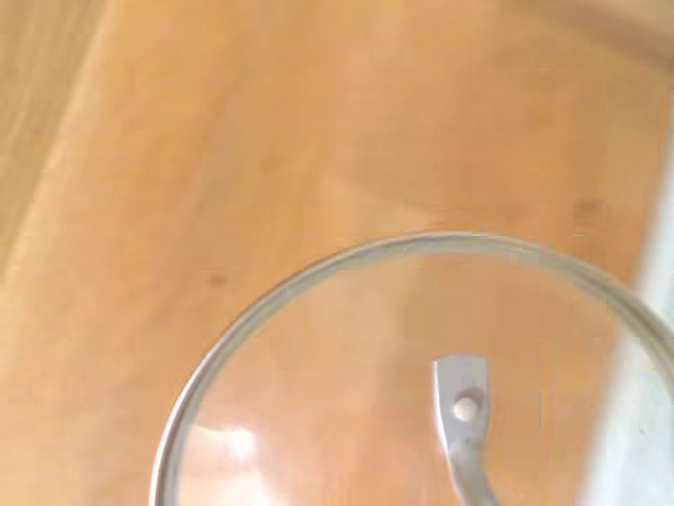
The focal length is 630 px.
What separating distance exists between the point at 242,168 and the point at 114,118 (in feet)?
0.174

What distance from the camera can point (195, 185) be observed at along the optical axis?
0.837ft

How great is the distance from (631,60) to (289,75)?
16.2cm

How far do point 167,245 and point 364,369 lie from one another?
0.306 ft

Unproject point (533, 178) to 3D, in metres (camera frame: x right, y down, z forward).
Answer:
(0.084, -0.035, 0.284)

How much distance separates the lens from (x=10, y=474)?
239 millimetres

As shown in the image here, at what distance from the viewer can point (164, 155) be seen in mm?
254

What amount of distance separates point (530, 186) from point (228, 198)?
13.3 centimetres

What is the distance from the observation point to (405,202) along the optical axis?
27.2 cm

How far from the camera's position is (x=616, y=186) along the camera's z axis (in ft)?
0.957

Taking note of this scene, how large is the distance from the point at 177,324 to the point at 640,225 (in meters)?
0.211

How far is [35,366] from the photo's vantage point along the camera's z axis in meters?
0.241

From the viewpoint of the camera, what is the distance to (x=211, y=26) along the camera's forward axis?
26.0cm

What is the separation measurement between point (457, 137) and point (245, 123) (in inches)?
3.63

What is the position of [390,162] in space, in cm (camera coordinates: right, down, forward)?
(1.9, -4.0, 27.2)

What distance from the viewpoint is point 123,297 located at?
0.248 meters

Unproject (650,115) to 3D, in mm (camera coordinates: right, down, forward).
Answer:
(142, -66, 297)

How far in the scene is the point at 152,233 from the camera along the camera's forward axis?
251 millimetres
